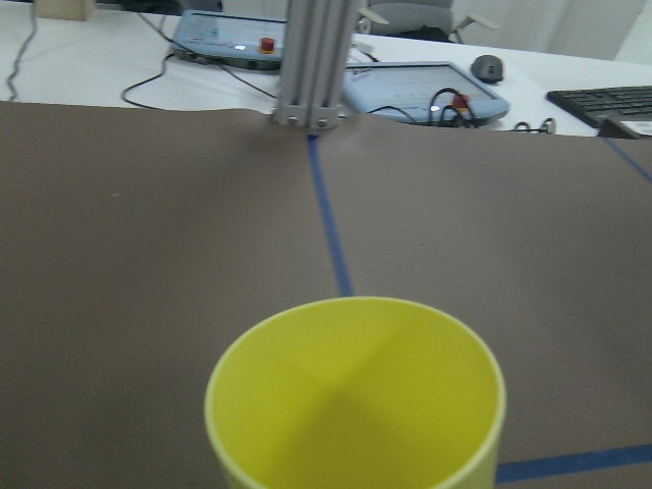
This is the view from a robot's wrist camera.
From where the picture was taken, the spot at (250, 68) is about 32 inches away.
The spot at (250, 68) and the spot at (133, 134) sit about 17 inches from each other.
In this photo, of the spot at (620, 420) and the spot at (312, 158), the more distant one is the spot at (312, 158).
